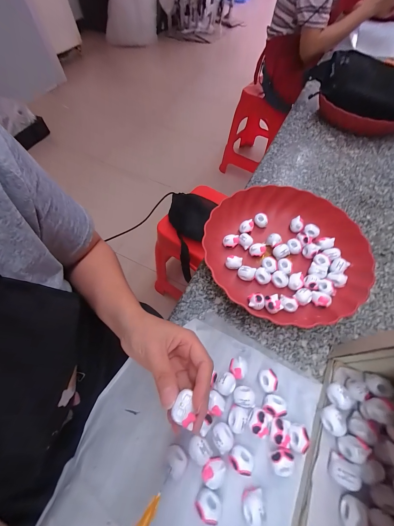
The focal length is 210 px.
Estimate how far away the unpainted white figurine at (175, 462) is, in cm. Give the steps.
Endpoints: (178, 444), (175, 480)
Physical size ≈ 3.7 cm
Apparent size = √((178 − 175)² + (480 − 444)²) = 36 px
Depth = focal length × physical size / apparent size = 210 × 3.7 / 36 = 21.6 cm
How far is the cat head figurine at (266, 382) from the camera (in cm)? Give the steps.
Endpoints: (268, 368), (268, 393)
Physical size ≈ 3.1 cm
Apparent size = 393 − 368 = 25 px
Depth = focal length × physical size / apparent size = 210 × 3.1 / 25 = 26.0 cm
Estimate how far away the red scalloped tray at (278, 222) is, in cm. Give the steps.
Endpoints: (205, 261), (374, 261)
Physical size ≈ 27.2 cm
Apparent size = 374 − 205 = 169 px
Depth = focal length × physical size / apparent size = 210 × 27.2 / 169 = 33.8 cm
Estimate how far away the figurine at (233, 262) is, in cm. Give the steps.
Endpoints: (225, 262), (242, 262)
Physical size ≈ 2.8 cm
Apparent size = 242 − 225 = 17 px
Depth = focal length × physical size / apparent size = 210 × 2.8 / 17 = 34.6 cm
